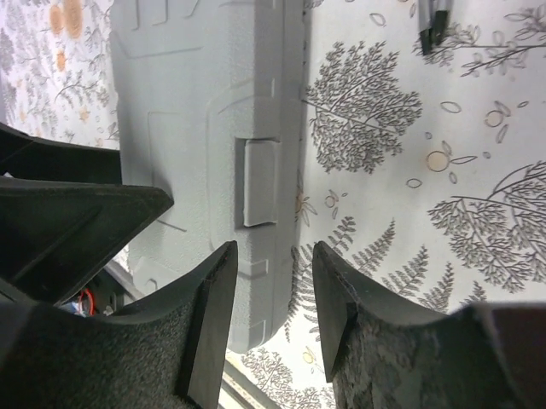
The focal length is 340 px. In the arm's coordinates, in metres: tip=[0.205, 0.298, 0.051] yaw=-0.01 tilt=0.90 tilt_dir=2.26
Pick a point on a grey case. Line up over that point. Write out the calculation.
Grey case: at (207, 70)
Where the gripper would land: (327, 227)
Error right in the picture ≈ -0.037 m
Error up in the picture ≈ 0.079 m
Picture right, in the arm's axes = (cos(yaw), sin(yaw)) = (cos(-0.01), sin(-0.01)) = (1.000, -0.010)
Picture up, in the arm's axes = (-sin(yaw), cos(yaw)) = (0.010, 1.000)
Move = error right × picture right + error up × picture up = -0.037 × (1.000, -0.010) + 0.079 × (0.010, 1.000) = (-0.036, 0.079) m
Target = tip + move = (0.205, 0.298) + (-0.036, 0.079) = (0.169, 0.377) m
Distance to move = √((-0.036)² + 0.079²) = 0.087 m
Lined up before the move (within 0.02 m)? 0.087 ≥ 0.02, so no
